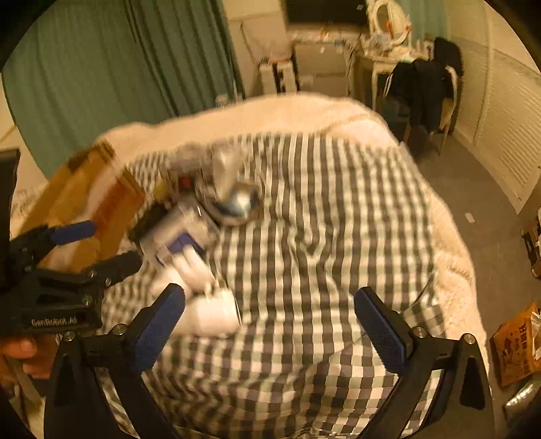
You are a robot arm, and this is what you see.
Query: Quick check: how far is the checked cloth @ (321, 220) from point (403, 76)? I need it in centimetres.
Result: 140.5 centimetres
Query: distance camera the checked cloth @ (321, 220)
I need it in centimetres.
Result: 24.2 centimetres
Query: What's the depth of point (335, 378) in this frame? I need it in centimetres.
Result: 12.5 centimetres
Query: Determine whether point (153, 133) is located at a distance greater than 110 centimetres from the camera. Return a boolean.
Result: false
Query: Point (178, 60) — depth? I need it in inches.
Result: 57.3 inches
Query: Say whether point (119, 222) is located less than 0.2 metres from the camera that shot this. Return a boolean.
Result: false
